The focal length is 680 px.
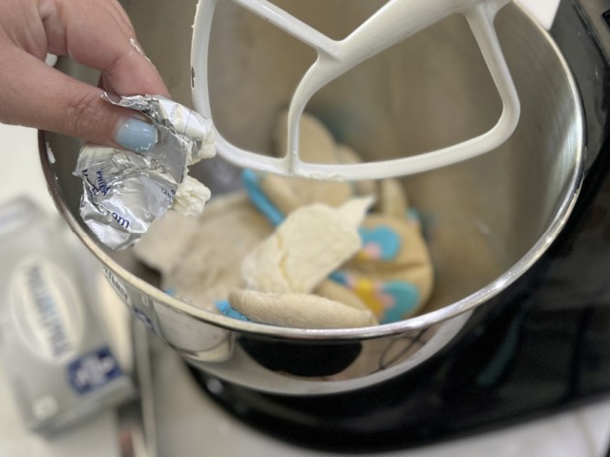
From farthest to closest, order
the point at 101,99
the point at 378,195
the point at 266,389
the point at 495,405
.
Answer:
the point at 378,195
the point at 495,405
the point at 266,389
the point at 101,99

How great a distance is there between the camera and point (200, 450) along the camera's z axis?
0.42 meters

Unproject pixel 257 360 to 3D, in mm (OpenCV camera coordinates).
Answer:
(-21, 57, 290)

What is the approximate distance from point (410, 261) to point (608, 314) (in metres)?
0.12

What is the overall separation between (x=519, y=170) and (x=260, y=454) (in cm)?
23

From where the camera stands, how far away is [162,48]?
0.37 m

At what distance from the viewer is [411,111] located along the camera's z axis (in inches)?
18.8

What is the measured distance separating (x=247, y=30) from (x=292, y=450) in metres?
0.27

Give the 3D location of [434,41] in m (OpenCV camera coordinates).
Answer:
(0.08, -0.12, 0.42)

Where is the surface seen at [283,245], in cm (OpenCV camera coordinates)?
(-1, 1, 39)

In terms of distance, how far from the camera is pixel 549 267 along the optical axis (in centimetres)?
36

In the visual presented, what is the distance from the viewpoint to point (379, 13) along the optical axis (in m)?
0.29

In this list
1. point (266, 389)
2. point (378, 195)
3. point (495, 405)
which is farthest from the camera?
point (378, 195)

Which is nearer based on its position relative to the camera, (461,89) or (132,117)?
(132,117)

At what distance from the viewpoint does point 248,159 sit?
13.2 inches

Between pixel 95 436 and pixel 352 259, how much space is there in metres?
0.21

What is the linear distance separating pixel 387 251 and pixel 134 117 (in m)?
0.22

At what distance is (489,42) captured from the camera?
0.96 feet

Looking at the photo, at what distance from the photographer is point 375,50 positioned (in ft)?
0.97

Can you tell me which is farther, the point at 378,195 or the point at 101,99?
the point at 378,195

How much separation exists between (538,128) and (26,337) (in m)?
0.35

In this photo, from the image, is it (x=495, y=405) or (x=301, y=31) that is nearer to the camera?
(x=301, y=31)

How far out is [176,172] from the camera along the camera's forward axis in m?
0.28
